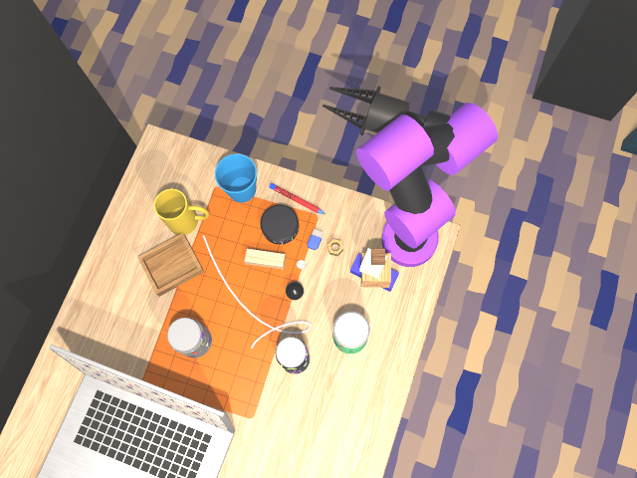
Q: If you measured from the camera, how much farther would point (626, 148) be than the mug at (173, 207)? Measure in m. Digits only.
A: 0.78
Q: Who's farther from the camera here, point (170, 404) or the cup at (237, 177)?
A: cup at (237, 177)
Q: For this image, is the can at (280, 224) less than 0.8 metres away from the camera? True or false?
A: false
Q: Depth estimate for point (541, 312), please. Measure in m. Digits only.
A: 2.07
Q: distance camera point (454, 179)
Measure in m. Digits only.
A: 2.21
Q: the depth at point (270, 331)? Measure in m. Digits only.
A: 1.35
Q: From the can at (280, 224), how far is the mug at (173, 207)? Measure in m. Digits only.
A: 0.25
